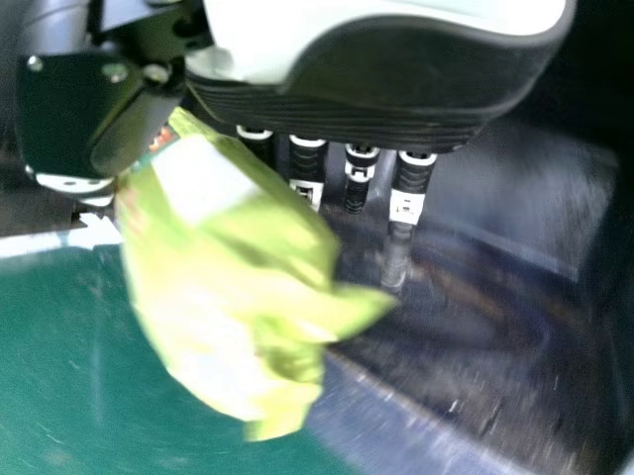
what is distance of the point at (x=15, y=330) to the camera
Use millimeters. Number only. 125
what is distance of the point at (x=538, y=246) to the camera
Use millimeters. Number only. 353
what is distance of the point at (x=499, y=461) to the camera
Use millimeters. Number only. 83
